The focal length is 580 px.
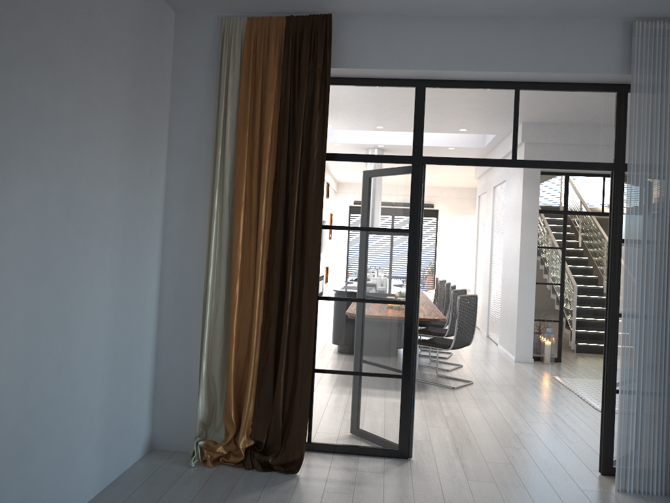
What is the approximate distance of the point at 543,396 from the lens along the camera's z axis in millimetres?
6163

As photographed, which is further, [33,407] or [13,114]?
[33,407]

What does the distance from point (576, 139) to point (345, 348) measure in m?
2.19

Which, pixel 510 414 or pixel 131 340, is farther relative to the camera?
pixel 510 414

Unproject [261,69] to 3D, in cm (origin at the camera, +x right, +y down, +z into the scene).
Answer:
(-50, -114, 398)

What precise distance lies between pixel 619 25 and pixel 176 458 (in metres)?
4.12

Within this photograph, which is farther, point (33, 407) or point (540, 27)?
point (540, 27)

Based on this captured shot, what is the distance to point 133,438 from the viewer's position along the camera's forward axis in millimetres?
3754

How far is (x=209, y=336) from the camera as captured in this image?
12.9 ft

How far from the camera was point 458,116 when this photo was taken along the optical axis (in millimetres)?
4134

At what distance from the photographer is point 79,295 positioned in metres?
3.01

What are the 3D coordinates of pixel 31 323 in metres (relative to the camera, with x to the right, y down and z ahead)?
(-1.37, 0.39, 2.61)

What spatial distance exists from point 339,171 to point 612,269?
6.62 feet

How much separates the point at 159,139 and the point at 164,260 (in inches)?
32.9

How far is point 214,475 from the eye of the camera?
365 cm

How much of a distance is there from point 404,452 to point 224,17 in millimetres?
3311

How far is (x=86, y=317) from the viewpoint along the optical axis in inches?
122

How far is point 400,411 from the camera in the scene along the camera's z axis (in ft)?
13.5

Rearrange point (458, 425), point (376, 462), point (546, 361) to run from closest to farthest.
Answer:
point (376, 462), point (458, 425), point (546, 361)

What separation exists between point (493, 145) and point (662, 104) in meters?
1.08

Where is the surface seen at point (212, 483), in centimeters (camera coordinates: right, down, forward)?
(-74, 150, 353)

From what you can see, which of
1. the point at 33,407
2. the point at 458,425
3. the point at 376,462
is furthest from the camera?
the point at 458,425

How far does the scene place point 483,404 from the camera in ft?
18.8
